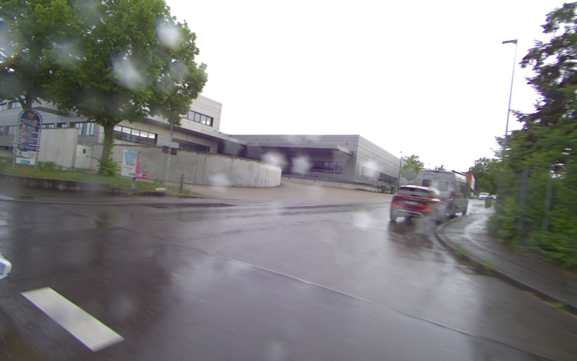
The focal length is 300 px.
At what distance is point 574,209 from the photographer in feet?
24.6

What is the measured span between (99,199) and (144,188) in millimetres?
2262

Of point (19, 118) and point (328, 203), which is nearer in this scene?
point (19, 118)

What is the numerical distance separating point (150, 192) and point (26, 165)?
5.38m

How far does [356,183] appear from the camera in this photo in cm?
3719

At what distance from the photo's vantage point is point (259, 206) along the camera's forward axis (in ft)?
43.4

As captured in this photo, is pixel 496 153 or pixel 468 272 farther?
pixel 496 153

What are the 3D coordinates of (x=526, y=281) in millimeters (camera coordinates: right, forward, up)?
(4310, 5409, -1628)

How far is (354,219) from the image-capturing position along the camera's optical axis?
1172cm

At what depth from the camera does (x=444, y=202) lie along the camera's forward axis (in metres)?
13.2

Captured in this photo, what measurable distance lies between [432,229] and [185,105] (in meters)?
12.8

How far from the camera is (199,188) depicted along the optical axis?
19.0 m

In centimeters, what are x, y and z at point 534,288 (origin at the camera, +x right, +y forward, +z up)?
(414, 501, -163)

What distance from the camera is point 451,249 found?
7.85 m

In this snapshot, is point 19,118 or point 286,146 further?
point 286,146

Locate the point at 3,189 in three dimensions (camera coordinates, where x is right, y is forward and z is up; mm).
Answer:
(-9852, 10187, -24)

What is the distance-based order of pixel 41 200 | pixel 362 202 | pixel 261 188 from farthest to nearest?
pixel 261 188 > pixel 362 202 > pixel 41 200

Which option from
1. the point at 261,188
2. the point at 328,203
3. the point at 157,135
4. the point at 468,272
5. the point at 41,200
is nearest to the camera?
the point at 468,272

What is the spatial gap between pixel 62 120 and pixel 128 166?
33.8m

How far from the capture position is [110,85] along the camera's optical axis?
1226 centimetres

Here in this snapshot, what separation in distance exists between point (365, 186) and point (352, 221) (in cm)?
2746

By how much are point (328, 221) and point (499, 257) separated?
507 cm

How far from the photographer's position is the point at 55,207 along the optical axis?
27.8 feet
